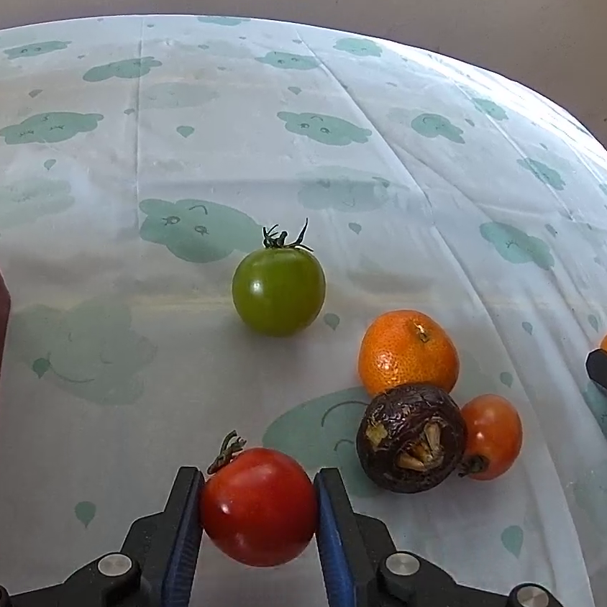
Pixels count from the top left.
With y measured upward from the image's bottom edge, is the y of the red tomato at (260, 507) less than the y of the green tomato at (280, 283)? Yes.
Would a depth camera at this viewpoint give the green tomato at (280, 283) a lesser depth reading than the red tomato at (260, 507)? No.
